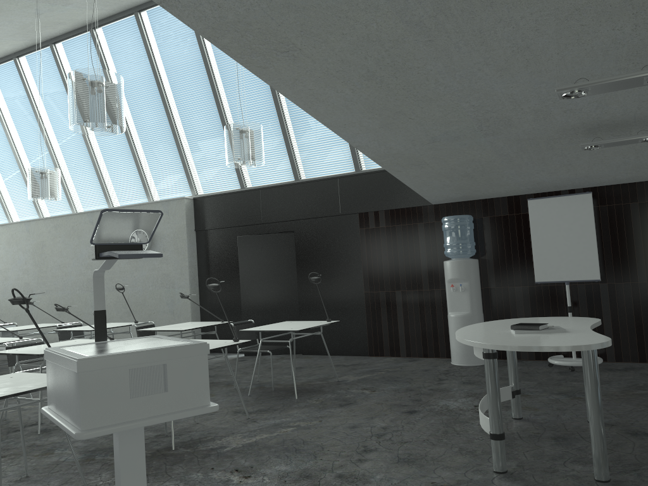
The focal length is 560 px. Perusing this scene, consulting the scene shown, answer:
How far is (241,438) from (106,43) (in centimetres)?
728

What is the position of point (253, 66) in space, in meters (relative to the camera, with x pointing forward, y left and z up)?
(3.82, 0.48, 1.21)

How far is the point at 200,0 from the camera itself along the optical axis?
3.14 metres

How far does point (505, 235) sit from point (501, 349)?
405 centimetres

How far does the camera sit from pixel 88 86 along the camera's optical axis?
12.1 ft

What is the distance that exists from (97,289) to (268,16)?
5.97ft

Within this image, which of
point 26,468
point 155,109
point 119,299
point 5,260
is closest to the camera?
point 26,468

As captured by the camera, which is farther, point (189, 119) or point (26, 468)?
point (189, 119)

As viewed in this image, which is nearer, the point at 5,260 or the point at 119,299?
the point at 119,299

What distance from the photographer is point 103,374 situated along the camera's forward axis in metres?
2.06

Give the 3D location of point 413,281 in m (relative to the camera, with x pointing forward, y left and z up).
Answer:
(7.39, -1.18, -0.51)

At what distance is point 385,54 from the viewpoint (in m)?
3.65

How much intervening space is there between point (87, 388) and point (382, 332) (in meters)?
5.84

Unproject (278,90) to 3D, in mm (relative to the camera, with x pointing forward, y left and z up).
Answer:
(4167, 341, 1135)

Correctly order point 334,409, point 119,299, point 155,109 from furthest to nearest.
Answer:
point 119,299 > point 155,109 > point 334,409

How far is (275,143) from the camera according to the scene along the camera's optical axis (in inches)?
325

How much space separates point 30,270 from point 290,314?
19.1 ft

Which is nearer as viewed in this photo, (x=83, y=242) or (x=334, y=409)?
(x=334, y=409)

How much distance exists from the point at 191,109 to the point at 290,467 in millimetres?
6564

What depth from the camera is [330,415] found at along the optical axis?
468 cm

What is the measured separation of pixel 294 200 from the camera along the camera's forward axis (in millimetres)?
8293

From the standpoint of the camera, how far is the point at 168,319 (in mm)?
9168

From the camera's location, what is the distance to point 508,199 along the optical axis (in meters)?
6.84
